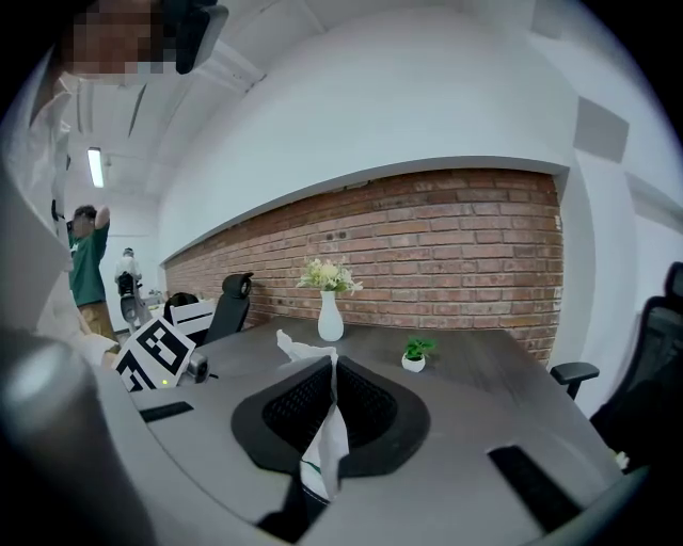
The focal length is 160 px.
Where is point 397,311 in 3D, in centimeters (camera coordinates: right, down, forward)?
(26.6, 15.8, 69.1)

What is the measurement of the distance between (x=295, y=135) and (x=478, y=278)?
1095 mm

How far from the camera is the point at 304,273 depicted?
0.886 metres

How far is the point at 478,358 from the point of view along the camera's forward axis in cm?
36.7

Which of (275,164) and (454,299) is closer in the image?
(454,299)

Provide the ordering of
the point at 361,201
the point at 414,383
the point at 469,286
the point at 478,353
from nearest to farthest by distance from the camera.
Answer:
the point at 414,383, the point at 478,353, the point at 469,286, the point at 361,201

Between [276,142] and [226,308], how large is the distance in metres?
1.041

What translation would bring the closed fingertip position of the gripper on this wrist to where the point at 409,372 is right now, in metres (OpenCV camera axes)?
(0.202, 0.210, 0.278)

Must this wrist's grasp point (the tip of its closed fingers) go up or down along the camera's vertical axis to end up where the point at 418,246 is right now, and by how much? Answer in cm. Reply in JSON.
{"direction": "up", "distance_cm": 17.9}

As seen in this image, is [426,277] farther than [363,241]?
No

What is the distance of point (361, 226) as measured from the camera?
2.383 feet

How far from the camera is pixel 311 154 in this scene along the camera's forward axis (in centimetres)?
64.2

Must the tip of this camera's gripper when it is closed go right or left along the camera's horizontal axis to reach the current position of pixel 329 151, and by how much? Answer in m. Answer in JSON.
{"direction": "left", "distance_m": 0.032}

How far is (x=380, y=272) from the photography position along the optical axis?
2.332 ft

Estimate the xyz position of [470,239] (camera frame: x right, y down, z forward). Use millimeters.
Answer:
(532, -151, 537)

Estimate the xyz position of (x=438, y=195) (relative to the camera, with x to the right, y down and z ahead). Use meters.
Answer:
(0.417, -0.340, 0.570)

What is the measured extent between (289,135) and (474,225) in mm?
989

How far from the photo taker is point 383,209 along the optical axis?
2.213 ft

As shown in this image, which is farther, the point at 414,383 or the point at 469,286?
the point at 469,286

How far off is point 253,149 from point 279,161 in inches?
12.49

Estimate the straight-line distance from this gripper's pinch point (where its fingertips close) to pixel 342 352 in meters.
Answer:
0.472

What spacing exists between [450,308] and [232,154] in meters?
1.691

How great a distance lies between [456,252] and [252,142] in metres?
1.336

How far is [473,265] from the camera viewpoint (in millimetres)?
540

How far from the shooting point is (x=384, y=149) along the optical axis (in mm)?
513

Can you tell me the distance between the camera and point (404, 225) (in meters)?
0.644

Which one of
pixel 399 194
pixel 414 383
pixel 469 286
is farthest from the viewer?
pixel 399 194
